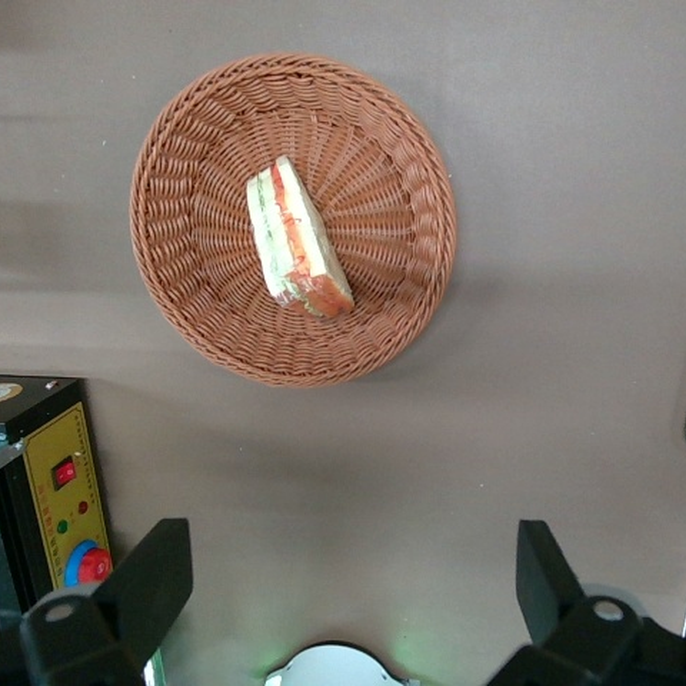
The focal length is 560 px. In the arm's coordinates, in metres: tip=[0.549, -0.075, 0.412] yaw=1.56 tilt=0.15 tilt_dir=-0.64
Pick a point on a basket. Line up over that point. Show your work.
Basket: pixel (365, 157)
Where the gripper would land: (418, 294)
Gap right in the picture ≈ -0.050 m
Gap up in the picture ≈ 0.122 m
Picture right, in the arm's axes = (cos(yaw), sin(yaw)) = (cos(1.56), sin(1.56)) = (0.011, 1.000)
Picture up, in the arm's axes = (-sin(yaw), cos(yaw)) = (-1.000, 0.011)
Move = gap right * picture right + gap up * picture up = -0.050 * (0.011, 1.000) + 0.122 * (-1.000, 0.011) = (-0.123, -0.049) m
New position = tip + move = (0.549, -0.075) + (-0.123, -0.049) = (0.426, -0.124) m
Length of the move = sqrt((-0.123)^2 + (-0.049)^2) = 0.132 m
Lined up before the move (within 0.02 m)? 0.132 >= 0.02, so no
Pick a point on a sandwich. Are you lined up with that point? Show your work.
Sandwich: pixel (302, 270)
Where the gripper would land: (418, 294)
Gap right in the picture ≈ -0.086 m
Gap up in the picture ≈ 0.035 m
Picture right, in the arm's axes = (cos(yaw), sin(yaw)) = (cos(1.56), sin(1.56)) = (0.011, 1.000)
Picture up, in the arm's axes = (-sin(yaw), cos(yaw)) = (-1.000, 0.011)
Move = gap right * picture right + gap up * picture up = -0.086 * (0.011, 1.000) + 0.035 * (-1.000, 0.011) = (-0.036, -0.086) m
New position = tip + move = (0.549, -0.075) + (-0.036, -0.086) = (0.513, -0.161) m
Length of the move = sqrt((-0.036)^2 + (-0.086)^2) = 0.093 m
Lined up (within 0.02 m)? 0.093 >= 0.02, so no
